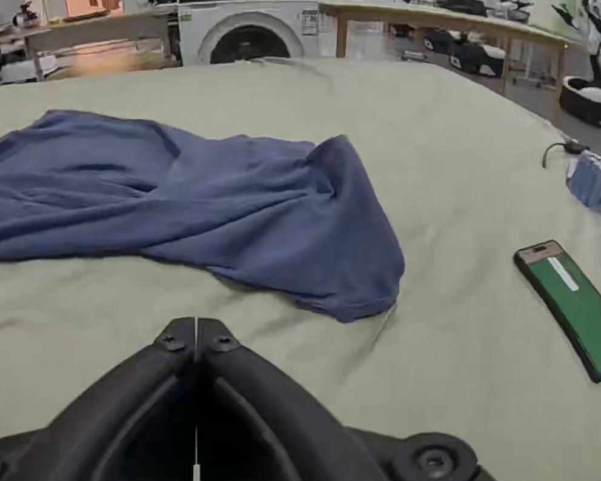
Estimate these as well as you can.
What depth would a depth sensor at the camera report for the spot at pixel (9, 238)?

about 252mm

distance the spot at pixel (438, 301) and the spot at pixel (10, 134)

about 623mm

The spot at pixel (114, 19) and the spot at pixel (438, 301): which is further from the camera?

the spot at pixel (114, 19)

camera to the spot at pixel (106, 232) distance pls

about 279mm

